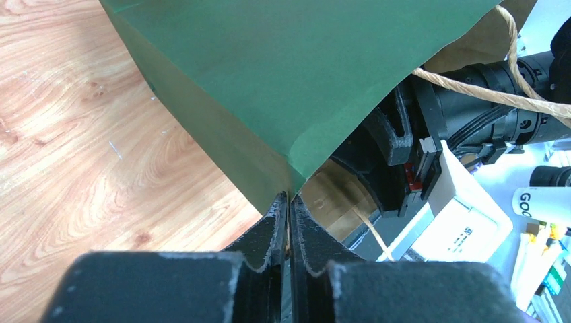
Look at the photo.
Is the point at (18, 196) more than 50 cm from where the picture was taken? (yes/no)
no
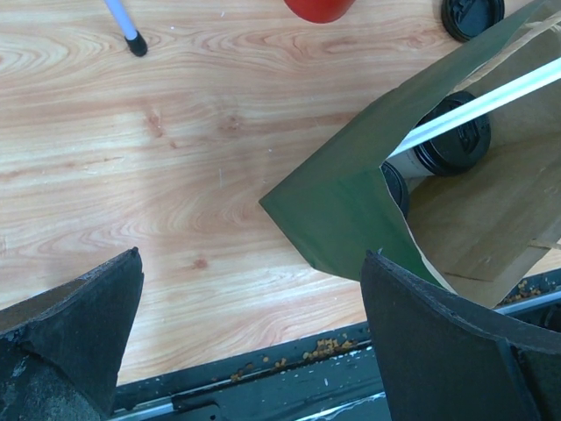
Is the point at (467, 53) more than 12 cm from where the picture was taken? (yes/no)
yes
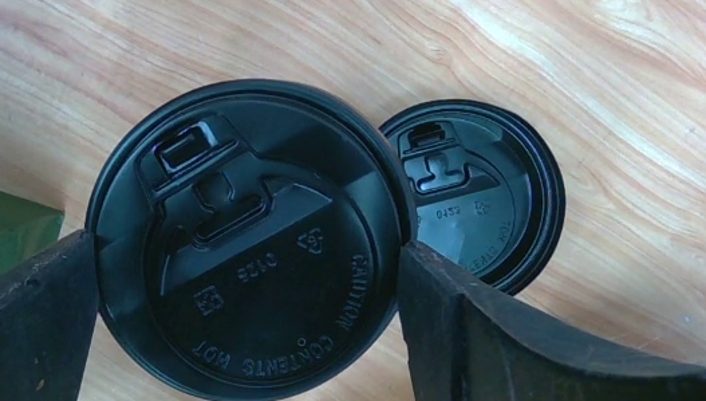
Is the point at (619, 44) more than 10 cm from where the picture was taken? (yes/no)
yes
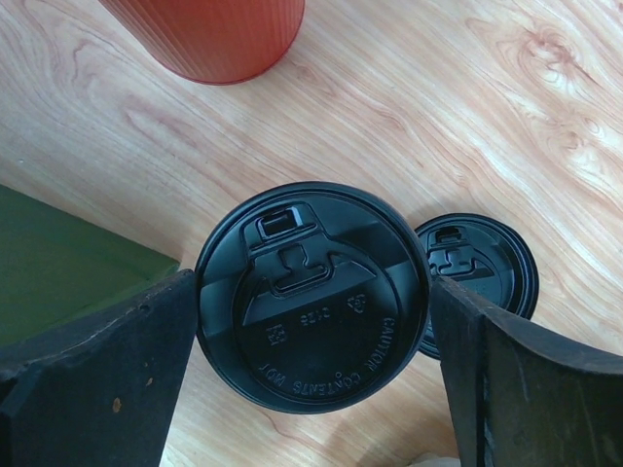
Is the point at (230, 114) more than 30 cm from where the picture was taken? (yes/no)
no
